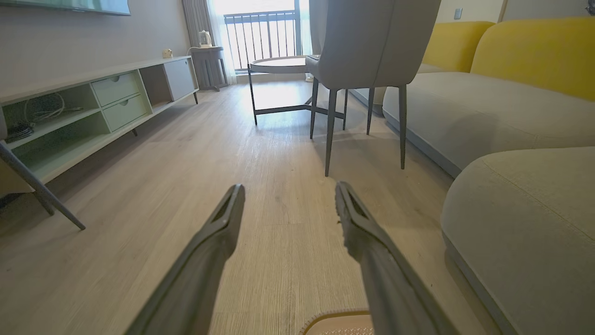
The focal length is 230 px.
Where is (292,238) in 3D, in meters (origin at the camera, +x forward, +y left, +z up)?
(0.770, 0.012, -0.270)

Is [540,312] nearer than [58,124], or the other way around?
[540,312]

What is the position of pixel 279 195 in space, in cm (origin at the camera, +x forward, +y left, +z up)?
(99.5, 7.4, -15.6)

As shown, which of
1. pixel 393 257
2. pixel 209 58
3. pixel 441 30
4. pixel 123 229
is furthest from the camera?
pixel 209 58

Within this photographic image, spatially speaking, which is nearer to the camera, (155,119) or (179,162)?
(179,162)

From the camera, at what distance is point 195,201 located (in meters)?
0.994

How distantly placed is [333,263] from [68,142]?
158.1 cm

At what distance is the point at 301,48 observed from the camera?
11.548 feet

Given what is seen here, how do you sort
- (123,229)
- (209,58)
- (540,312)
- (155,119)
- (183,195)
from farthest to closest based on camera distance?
(209,58)
(155,119)
(183,195)
(123,229)
(540,312)

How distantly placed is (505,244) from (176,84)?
235.5 cm

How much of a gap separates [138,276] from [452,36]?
7.868ft

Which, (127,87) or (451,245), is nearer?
(451,245)

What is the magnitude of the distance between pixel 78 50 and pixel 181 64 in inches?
31.66

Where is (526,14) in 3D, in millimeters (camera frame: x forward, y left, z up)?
(1484, -1616, 1012)

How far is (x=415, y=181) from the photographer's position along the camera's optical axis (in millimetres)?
1010

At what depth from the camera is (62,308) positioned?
59.1cm

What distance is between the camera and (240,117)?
2.015 metres

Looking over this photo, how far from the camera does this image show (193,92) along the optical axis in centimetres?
239.1

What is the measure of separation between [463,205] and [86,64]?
7.456 feet

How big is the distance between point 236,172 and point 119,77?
1017mm

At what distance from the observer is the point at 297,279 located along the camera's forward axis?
640mm

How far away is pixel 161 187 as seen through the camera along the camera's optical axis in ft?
3.639

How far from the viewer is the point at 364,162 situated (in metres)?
1.188
